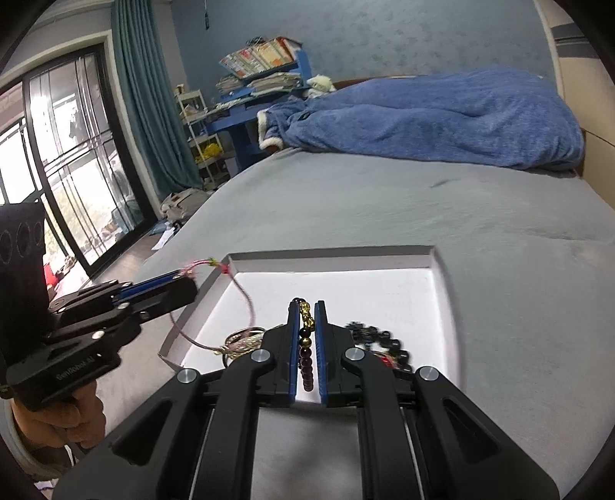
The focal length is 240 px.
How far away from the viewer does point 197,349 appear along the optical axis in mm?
247

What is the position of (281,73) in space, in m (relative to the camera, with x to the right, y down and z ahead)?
(-0.124, -0.950, 0.991)

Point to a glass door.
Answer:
(68, 173)

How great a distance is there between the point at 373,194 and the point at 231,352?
0.425 m

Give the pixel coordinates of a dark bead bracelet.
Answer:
(306, 346)

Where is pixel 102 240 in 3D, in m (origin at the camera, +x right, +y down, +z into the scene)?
(-1.956, -0.120, 1.661)

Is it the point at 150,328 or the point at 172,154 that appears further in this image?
the point at 172,154

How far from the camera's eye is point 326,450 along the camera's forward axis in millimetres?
138

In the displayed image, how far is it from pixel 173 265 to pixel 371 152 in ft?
2.468

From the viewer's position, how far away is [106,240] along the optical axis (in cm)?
169.8

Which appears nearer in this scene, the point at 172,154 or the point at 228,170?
the point at 172,154

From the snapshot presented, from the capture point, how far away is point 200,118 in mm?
1342

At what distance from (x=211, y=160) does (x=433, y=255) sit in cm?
217.9

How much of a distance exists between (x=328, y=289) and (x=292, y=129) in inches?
33.68

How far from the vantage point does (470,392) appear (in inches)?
5.53

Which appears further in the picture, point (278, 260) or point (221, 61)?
point (221, 61)

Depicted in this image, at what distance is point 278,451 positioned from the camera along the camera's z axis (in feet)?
0.466

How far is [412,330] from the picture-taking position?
0.693 feet

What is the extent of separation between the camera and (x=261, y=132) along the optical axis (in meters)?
0.937
